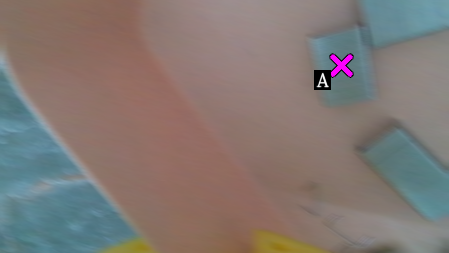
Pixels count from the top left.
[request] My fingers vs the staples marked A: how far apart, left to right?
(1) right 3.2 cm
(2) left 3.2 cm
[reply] (1)
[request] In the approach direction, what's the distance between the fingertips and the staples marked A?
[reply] 1.2 cm.
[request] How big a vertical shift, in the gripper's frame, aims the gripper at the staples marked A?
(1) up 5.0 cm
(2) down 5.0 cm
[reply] (1)
